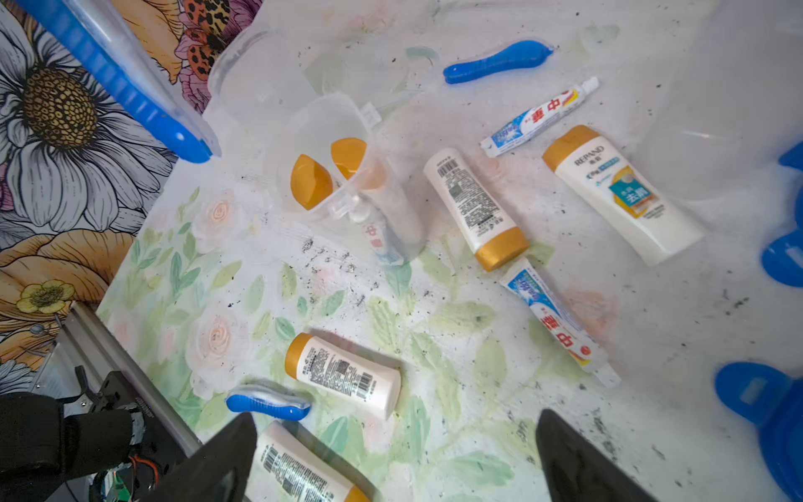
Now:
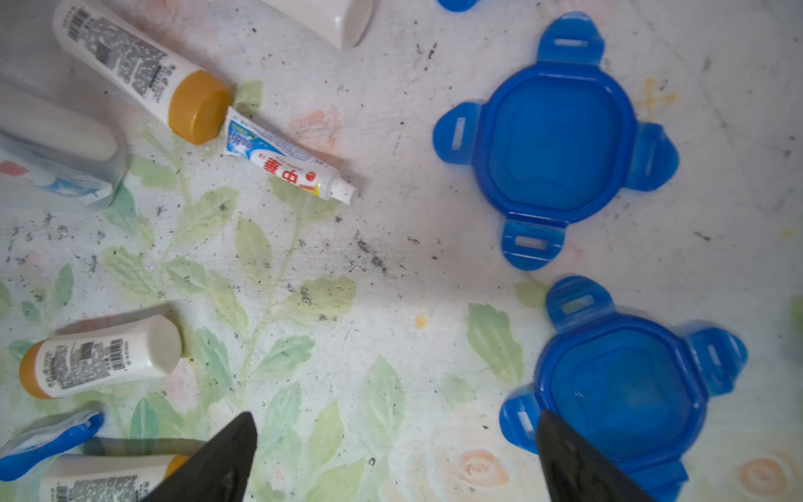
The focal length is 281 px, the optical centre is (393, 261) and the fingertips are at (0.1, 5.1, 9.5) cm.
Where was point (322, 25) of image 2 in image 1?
[638, 241]
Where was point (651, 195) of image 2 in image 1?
out of view
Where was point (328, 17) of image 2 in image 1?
[651, 241]
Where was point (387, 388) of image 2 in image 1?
out of view
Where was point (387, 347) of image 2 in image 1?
out of view
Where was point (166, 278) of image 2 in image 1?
[408, 342]
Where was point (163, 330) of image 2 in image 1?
[396, 385]
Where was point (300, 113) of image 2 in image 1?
[579, 287]
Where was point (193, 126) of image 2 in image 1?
[496, 262]
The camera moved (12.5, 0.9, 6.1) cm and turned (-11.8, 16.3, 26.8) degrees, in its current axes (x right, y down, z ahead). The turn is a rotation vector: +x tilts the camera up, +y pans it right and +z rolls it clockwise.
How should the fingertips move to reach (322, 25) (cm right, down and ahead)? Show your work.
Same point in image 1: (638, 241)
Lens distortion: small
With the camera's turn undone = (638, 241) rotated by (11.8, -16.3, -26.8) degrees = (494, 109)
Shift in x = 494 - 322 = 172 px
Pixels from centre = 494 - 393 = 101 px
Depth = (focal length × move right - pixels from centre × move ahead) / shift = (281 × 12.5 - 101 × 6.1) / 172 = (3512.5 - 616.1) / 172 = 2896.4 / 172 = 16.8 cm
Right of the camera ≈ -4.3 cm
Down from the camera ≈ -13.2 cm
From the fingertips = (right, down, depth) - fingertips = (-4.3, -13.2, 16.8) - (0.1, 5.1, 9.5) = (-4.4, -18.3, 7.3) cm
Is that point where the fingertips would close? no
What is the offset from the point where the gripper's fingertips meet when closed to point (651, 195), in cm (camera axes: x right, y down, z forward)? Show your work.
Same point in image 1: out of view, so can't triangulate
Depth ≈ 15.9 cm
Right of the camera ≈ 14.6 cm
Down from the camera ≈ -3.5 cm
From the fingertips = (right, down, depth) - fingertips = (14.6, -3.5, 15.9) - (0.1, 5.1, 9.5) = (14.5, -8.6, 6.4) cm
Is that point where the fingertips would close? no
